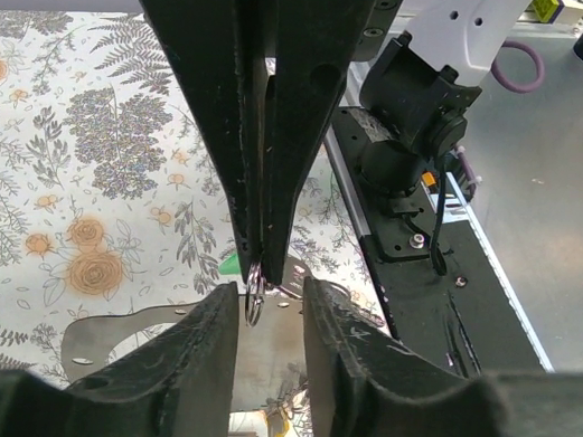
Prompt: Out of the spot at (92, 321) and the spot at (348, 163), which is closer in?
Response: spot at (92, 321)

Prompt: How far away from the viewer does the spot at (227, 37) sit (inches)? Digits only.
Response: 3.9

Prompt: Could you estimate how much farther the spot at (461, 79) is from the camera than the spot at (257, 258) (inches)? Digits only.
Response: 8.4

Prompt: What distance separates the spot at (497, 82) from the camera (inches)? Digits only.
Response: 25.6

